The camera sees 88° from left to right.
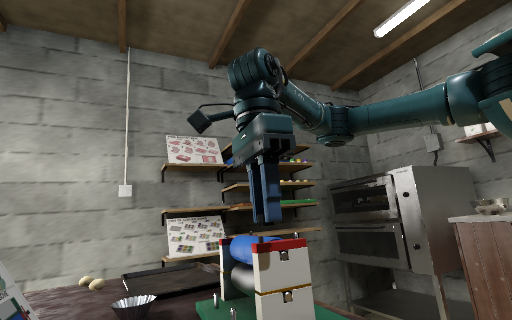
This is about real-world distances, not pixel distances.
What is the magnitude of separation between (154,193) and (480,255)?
2283mm

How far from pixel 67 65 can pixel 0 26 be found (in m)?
0.425

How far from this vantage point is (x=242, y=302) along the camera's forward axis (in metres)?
0.468

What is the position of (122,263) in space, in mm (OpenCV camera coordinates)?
(-928, 719, 1828)

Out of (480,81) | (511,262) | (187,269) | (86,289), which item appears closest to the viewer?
(480,81)

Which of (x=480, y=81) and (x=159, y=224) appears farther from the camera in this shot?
(x=159, y=224)

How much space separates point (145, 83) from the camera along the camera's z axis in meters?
2.198

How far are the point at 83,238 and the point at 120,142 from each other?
713 millimetres

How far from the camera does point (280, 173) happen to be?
2568mm

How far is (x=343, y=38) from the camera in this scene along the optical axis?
91.43 inches

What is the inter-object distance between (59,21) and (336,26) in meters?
2.045

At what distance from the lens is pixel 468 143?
7.296 ft

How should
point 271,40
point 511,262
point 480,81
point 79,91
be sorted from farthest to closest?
point 271,40 → point 79,91 → point 511,262 → point 480,81

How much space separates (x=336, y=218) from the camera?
2.558m

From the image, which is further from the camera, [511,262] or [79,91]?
[79,91]

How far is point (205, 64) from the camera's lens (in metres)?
2.489

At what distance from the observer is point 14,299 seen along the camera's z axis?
40.7cm

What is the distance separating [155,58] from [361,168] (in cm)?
245.3

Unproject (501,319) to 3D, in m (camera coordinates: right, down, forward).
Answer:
(1.487, 0.966, 1.594)

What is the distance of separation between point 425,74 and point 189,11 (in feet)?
7.538

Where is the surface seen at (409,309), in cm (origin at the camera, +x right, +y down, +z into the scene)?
(126.6, 123.3, 217.0)

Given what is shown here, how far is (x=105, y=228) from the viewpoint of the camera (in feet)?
6.016

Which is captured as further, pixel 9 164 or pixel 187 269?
pixel 9 164
